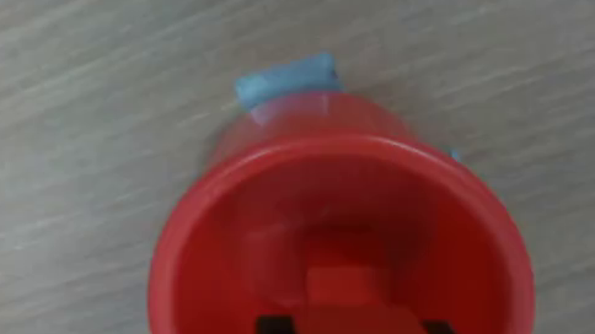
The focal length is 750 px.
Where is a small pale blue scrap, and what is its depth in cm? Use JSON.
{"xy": [306, 75], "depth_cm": 24.8}
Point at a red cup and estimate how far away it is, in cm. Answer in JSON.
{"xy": [315, 167], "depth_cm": 24.8}
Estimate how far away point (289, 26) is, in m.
0.245
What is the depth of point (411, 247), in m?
0.250
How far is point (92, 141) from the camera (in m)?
0.261
